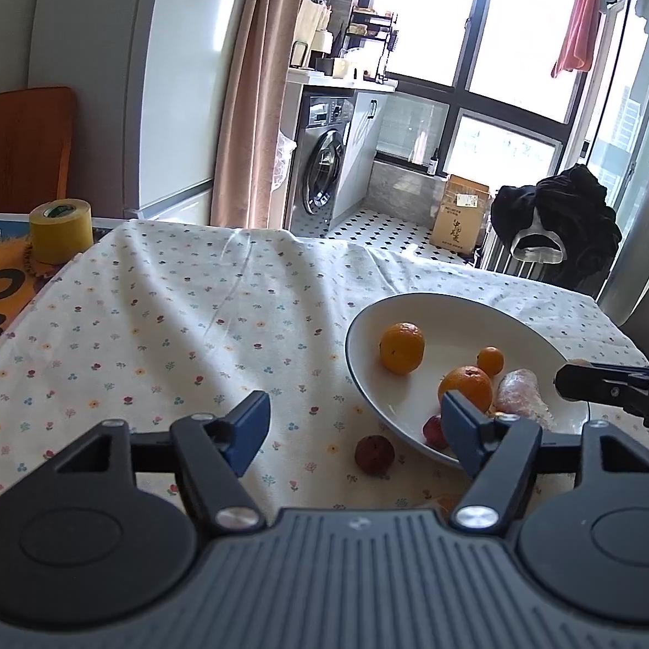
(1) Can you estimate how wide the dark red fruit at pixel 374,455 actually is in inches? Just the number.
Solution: 1.1
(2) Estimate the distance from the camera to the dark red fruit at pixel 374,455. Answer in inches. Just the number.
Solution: 9.6
